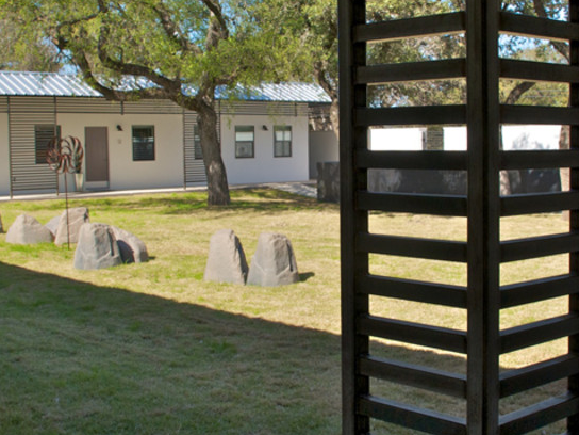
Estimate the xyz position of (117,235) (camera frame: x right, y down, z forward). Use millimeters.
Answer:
(-2710, 275, 12168)

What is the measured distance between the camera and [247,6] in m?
18.6

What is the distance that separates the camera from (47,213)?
1903 centimetres

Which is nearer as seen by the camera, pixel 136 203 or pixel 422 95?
pixel 136 203

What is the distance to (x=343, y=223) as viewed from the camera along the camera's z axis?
202 centimetres

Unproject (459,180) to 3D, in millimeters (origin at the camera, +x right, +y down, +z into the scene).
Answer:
(4310, -932, 19161)

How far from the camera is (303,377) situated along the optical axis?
5.94 m

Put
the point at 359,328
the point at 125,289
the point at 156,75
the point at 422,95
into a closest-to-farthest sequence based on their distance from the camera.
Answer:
the point at 359,328
the point at 125,289
the point at 156,75
the point at 422,95

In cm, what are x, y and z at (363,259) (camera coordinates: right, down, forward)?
(19, 11, 199)

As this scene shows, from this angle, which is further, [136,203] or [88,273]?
[136,203]

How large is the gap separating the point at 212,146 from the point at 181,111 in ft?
19.3

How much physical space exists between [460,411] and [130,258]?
25.0 feet

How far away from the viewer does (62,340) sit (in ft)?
23.4

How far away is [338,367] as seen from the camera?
6.21 meters

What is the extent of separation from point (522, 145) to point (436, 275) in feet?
46.5

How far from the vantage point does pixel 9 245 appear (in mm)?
13676

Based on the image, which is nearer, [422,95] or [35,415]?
[35,415]

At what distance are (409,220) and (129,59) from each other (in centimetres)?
796

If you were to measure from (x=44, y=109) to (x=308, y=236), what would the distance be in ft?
42.6

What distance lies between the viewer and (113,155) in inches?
1025

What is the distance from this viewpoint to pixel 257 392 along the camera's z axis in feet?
18.3

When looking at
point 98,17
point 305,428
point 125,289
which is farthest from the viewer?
point 98,17

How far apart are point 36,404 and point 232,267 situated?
5.04 m
